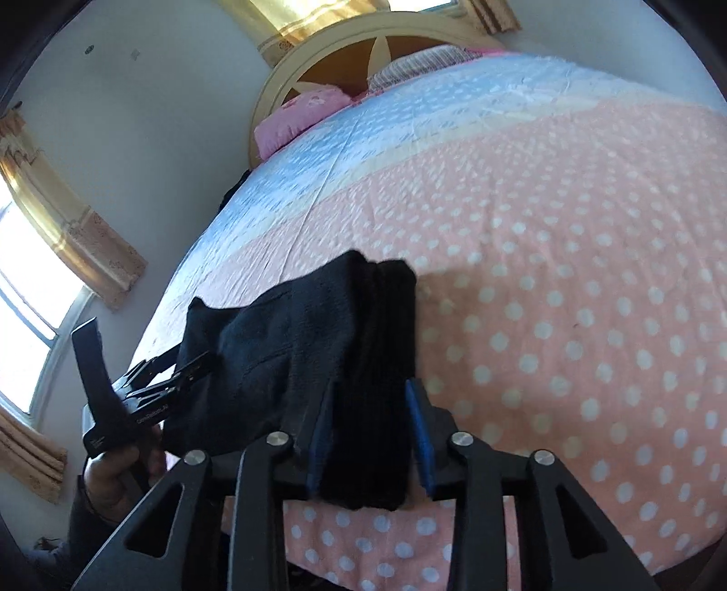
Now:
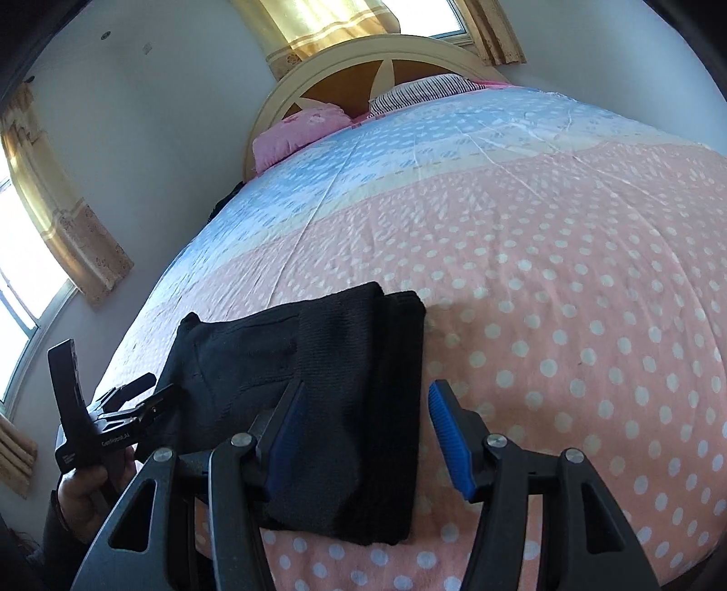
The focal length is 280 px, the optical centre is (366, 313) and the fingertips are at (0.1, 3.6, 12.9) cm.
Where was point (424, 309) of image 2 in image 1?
[415, 277]
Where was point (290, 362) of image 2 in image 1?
[288, 336]
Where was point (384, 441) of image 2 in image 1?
[380, 406]
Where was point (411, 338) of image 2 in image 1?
[400, 304]
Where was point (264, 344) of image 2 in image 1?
[265, 322]
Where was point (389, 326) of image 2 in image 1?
[373, 293]
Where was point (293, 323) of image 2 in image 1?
[287, 298]
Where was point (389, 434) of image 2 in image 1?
[385, 399]
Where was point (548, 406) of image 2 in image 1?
[544, 369]
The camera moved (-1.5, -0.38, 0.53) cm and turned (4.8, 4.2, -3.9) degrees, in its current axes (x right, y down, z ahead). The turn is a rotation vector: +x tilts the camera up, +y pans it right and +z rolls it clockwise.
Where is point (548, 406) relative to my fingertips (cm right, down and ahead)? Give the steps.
In image 1: (544, 369)
Lens distortion: too large to triangulate
Estimated depth ~ 11.1 cm
Right of the camera ~ 9.0 cm
Down from the camera ~ 4.6 cm
Offset = (right, down, depth) - fingertips = (9.0, 4.6, 11.1) - (0.1, 3.6, 12.9) = (8.9, 1.0, -1.8) cm
Would closing now pinch that exact spot? no
